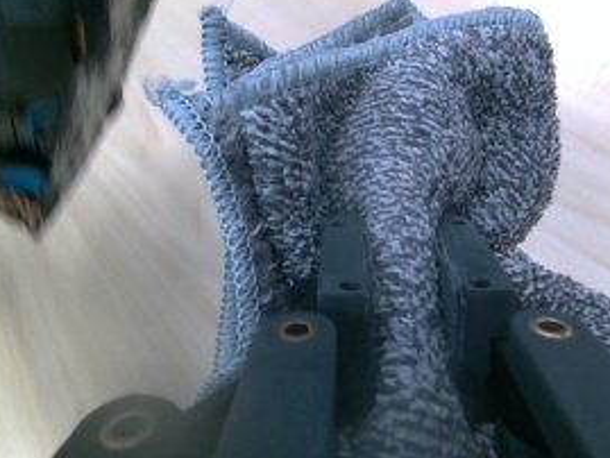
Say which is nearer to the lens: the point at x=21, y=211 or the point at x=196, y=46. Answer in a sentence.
It looks like the point at x=21, y=211 is nearer.
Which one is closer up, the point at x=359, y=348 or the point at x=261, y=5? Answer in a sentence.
The point at x=359, y=348 is nearer.
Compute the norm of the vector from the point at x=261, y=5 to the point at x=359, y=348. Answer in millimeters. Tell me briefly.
Estimated: 345 mm.
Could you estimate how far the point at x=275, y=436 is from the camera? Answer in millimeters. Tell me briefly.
Estimated at 50 mm.
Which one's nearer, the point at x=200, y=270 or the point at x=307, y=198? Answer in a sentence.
Pretty sure it's the point at x=307, y=198.
